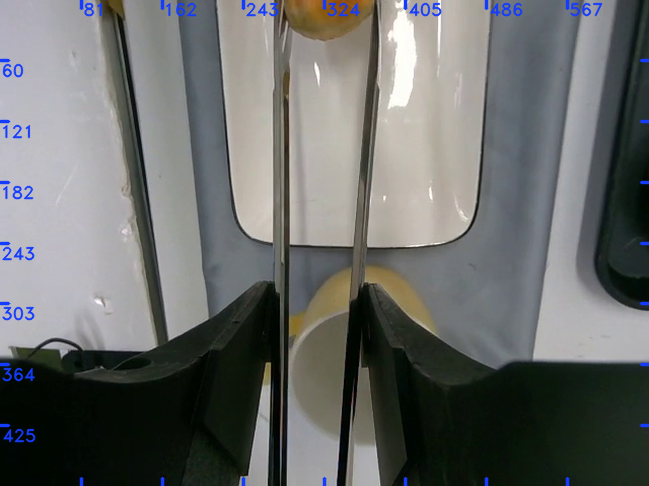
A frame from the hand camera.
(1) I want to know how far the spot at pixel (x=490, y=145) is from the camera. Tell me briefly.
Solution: Maybe 0.253 m.
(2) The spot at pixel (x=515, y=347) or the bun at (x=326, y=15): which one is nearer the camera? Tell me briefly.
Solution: the bun at (x=326, y=15)
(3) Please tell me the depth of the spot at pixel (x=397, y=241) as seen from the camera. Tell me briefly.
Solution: About 0.249 m from the camera.
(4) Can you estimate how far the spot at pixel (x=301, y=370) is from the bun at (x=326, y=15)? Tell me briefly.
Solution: About 0.171 m apart.
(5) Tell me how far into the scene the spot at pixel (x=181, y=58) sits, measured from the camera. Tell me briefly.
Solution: It's roughly 0.261 m from the lens.
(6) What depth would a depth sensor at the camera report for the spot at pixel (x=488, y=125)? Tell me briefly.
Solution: I'd say 0.250 m.
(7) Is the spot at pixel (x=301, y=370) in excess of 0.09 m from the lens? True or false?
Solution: True.
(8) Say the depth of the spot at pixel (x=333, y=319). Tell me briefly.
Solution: The camera is 0.200 m from the spot at pixel (x=333, y=319).
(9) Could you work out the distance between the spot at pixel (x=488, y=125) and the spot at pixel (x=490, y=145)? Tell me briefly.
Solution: About 0.012 m apart.
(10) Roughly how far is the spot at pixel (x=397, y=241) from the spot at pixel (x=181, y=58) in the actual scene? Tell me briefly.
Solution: The distance is about 0.186 m.
